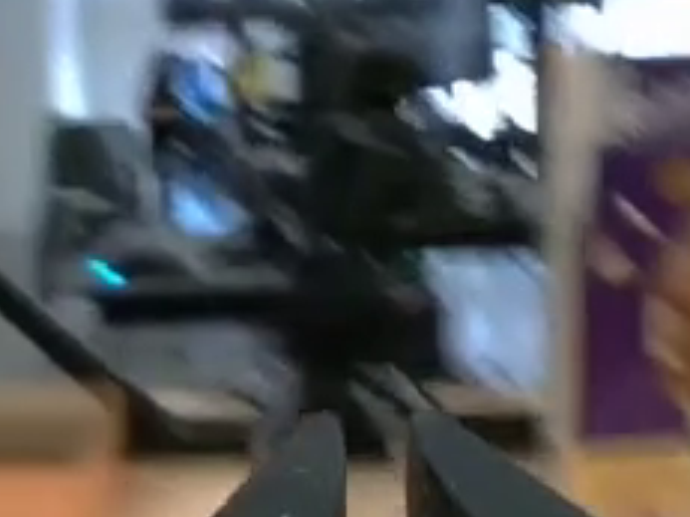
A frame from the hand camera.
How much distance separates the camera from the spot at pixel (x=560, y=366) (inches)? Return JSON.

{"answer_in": 26.0}

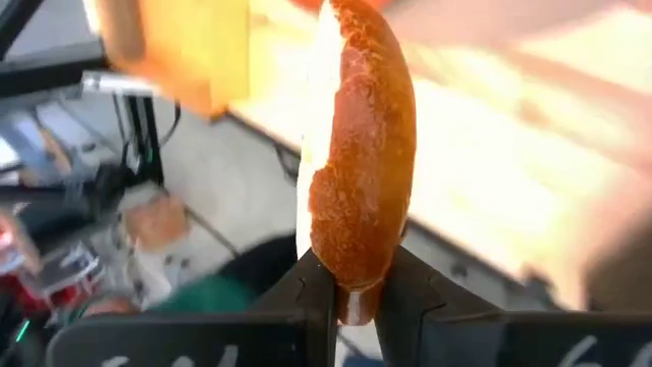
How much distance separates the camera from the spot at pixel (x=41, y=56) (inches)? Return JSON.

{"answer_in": 19.1}

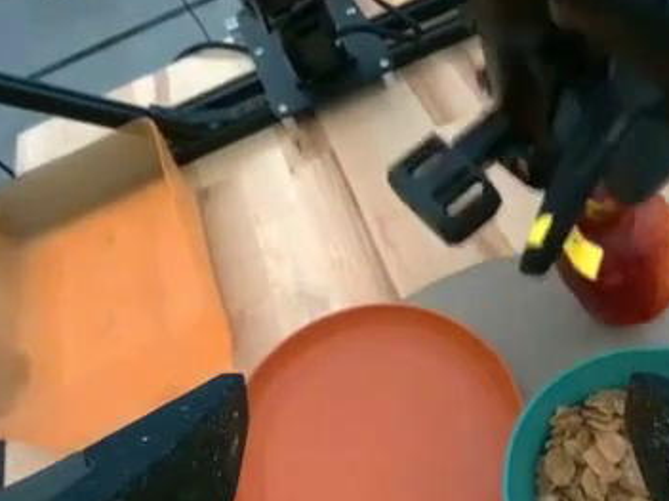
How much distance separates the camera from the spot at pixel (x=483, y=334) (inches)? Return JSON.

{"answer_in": 16.7}

